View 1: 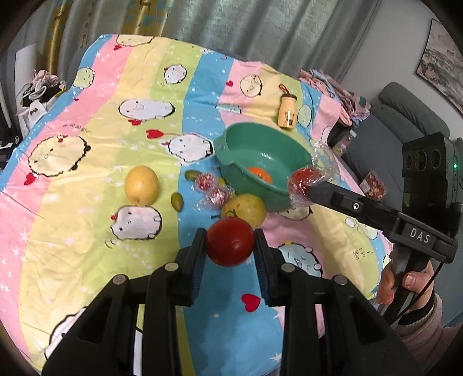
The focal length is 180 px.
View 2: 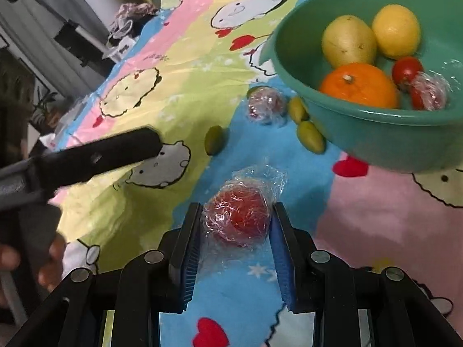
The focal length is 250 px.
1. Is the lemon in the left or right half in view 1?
left
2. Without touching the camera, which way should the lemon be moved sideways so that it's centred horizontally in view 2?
left
